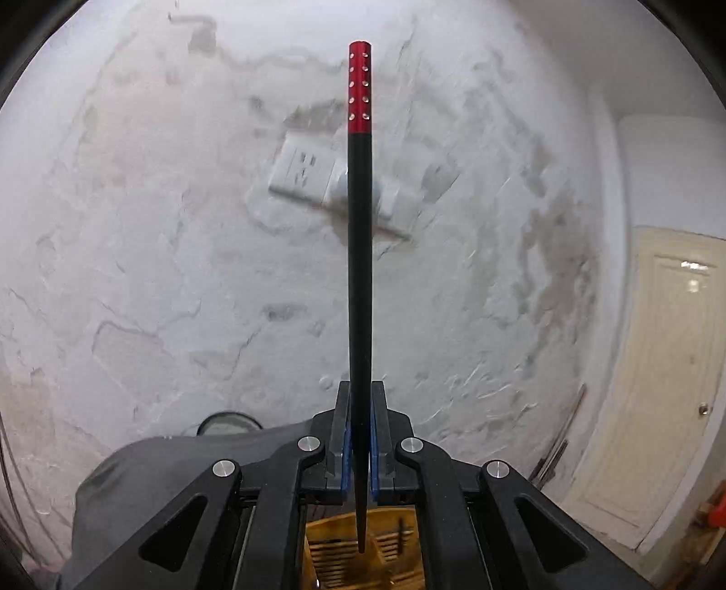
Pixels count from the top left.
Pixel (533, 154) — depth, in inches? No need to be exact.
From where the picture was taken, pixel (533, 154) is about 25 inches away.
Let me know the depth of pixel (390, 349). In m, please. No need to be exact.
The camera sees pixel (390, 349) at a depth of 0.48 meters.
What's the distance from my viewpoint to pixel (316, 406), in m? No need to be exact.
The range from the camera to pixel (316, 406) is 0.43 meters.
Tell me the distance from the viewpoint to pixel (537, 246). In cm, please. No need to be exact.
Pixel (537, 246) has a depth from the camera of 67 centimeters.
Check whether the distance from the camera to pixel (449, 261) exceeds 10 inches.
Yes.
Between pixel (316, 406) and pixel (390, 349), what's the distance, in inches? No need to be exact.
A string stretched from pixel (316, 406) to pixel (390, 349) would measure 6 inches.
